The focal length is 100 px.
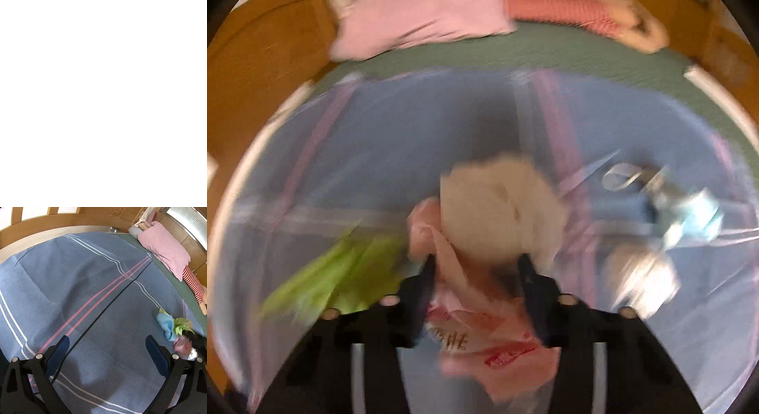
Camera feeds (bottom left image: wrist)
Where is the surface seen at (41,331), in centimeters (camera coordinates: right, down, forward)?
(-9.2, 3.1, 12.2)

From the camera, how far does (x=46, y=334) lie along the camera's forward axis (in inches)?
5.04

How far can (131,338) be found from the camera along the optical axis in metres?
0.19

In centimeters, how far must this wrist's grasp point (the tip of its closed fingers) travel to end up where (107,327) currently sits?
5.5

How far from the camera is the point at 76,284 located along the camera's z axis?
19.0 cm

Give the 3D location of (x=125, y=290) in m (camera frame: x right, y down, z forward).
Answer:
(0.059, -0.053, 0.251)

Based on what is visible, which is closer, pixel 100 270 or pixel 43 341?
pixel 43 341

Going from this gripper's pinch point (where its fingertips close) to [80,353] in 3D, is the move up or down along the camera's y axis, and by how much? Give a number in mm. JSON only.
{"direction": "down", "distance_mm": 36}

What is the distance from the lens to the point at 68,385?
0.369 ft

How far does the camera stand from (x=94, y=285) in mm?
218

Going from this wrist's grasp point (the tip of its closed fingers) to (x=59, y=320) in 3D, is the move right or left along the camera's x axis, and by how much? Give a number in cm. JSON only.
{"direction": "left", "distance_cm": 7.6}

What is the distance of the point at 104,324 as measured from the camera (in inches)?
7.35

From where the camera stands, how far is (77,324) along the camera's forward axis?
0.17m

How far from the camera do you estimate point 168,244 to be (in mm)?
526

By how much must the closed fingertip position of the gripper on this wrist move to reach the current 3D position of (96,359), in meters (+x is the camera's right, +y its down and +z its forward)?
(-0.017, 0.049, 0.020)

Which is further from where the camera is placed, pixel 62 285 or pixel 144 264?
pixel 144 264

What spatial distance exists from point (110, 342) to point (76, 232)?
1.554 ft

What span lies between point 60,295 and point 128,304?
0.515ft

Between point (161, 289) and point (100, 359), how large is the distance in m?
0.35

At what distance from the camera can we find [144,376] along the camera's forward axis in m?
0.16

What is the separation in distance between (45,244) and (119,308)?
31.6cm

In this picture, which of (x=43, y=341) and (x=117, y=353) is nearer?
(x=43, y=341)

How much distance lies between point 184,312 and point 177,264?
445mm

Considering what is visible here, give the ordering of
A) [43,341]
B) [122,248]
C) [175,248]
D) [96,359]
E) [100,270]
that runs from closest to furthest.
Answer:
[43,341]
[96,359]
[100,270]
[122,248]
[175,248]

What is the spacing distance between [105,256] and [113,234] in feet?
1.04

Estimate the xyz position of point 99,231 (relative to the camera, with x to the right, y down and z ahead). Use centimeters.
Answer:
(-2.9, -43.9, 41.3)

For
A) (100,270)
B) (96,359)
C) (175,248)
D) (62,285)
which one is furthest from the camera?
(175,248)
